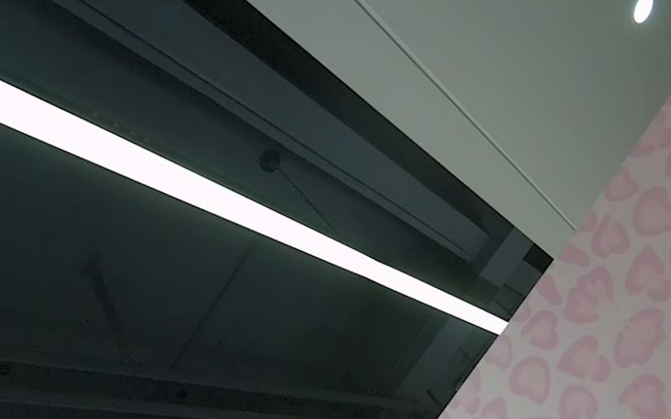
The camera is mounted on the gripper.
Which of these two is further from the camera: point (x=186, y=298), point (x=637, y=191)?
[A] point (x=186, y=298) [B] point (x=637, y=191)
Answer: [A] point (x=186, y=298)
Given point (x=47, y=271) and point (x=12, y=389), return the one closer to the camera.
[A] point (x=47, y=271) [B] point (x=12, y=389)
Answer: [B] point (x=12, y=389)
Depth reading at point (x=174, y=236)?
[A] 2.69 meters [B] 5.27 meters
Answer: [A] 2.69 meters
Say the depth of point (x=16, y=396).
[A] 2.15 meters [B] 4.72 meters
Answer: [A] 2.15 meters
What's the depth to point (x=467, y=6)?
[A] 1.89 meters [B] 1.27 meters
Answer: [A] 1.89 meters
